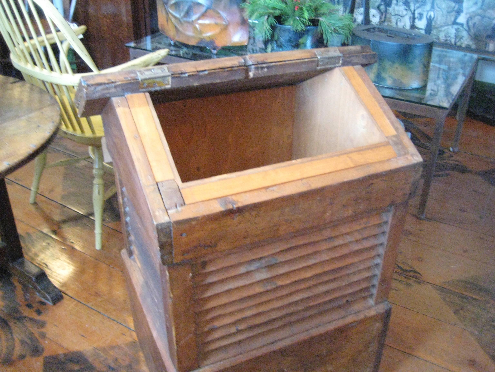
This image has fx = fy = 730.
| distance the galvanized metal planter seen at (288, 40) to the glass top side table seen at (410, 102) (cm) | 44 |
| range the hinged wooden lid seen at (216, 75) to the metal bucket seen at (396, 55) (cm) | 91 |
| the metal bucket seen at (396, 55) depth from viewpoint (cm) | 224 |
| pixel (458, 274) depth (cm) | 220 |
